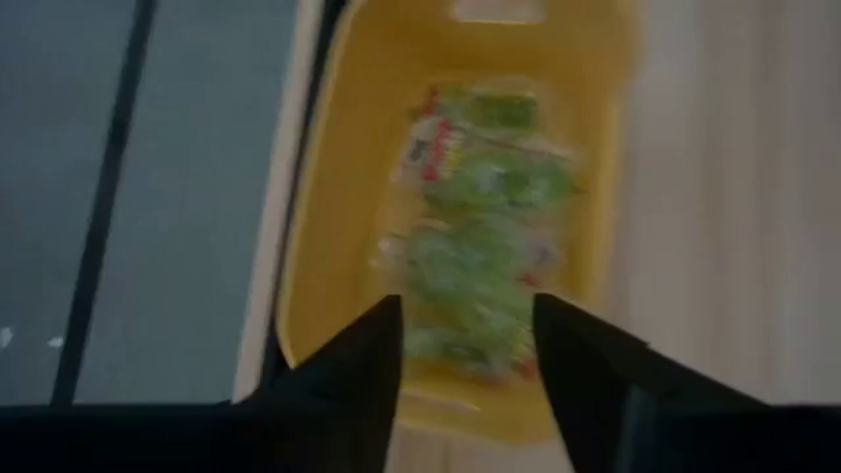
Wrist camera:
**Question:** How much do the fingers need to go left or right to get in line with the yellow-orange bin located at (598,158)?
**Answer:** 5.4 centimeters right.

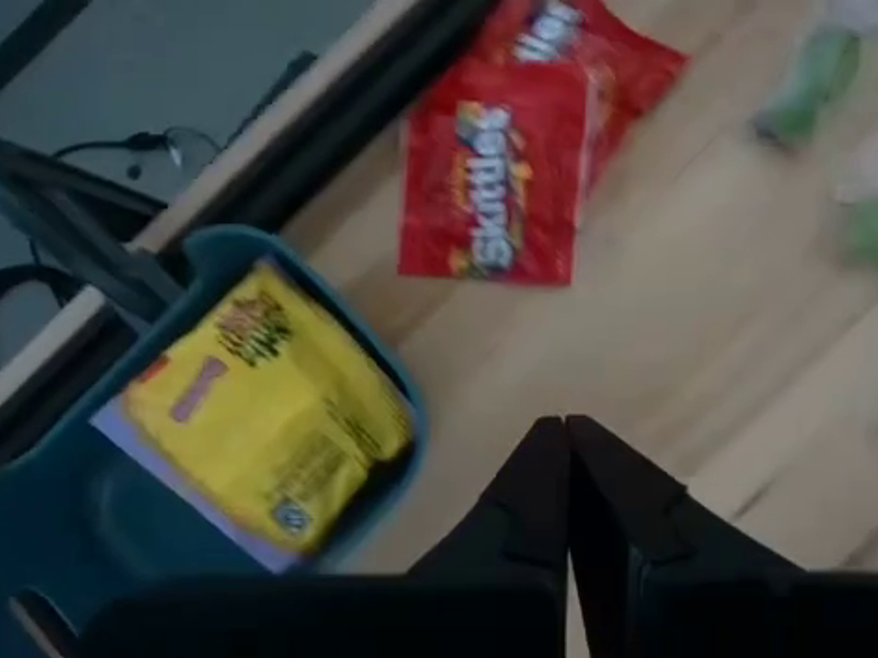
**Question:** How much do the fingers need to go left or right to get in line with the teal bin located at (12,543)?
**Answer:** 18.0 centimeters left.

